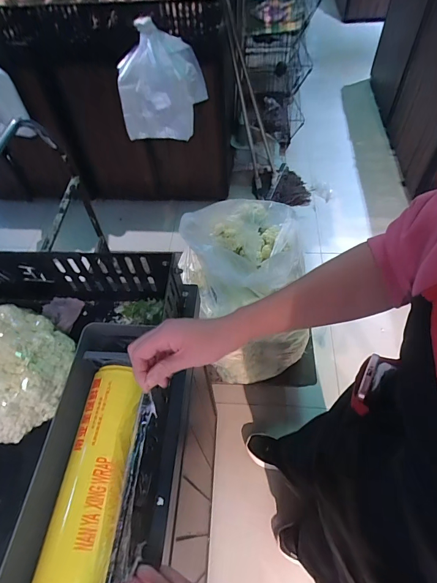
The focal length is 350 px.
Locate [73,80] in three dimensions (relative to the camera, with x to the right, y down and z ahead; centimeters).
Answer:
(-61.7, -89.9, 147.2)

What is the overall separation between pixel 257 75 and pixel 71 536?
2302 millimetres

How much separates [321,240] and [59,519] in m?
1.628

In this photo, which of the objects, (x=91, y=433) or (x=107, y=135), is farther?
(x=107, y=135)

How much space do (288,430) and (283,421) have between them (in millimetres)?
35

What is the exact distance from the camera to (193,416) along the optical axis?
3.663ft

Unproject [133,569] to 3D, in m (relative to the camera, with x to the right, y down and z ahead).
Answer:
(-0.091, 0.299, 0.372)

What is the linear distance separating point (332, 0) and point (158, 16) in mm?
821

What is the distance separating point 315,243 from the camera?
1755 mm

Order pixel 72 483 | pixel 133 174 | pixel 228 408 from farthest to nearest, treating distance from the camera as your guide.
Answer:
pixel 133 174 → pixel 228 408 → pixel 72 483

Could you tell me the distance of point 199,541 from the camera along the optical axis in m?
0.997

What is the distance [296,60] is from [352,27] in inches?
16.92

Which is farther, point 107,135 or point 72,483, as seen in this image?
point 107,135

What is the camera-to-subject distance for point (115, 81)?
1.417m

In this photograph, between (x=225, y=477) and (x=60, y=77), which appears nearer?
(x=225, y=477)

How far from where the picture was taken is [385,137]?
200.1 centimetres

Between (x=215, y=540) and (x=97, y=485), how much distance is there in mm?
892

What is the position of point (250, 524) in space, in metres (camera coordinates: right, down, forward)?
(0.104, 0.755, 1.120)

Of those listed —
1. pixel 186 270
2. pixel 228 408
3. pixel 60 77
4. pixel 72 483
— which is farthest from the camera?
pixel 60 77

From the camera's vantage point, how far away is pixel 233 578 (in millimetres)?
1040

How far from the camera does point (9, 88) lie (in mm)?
1552

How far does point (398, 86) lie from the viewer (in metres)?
1.910

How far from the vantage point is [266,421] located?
130.0cm
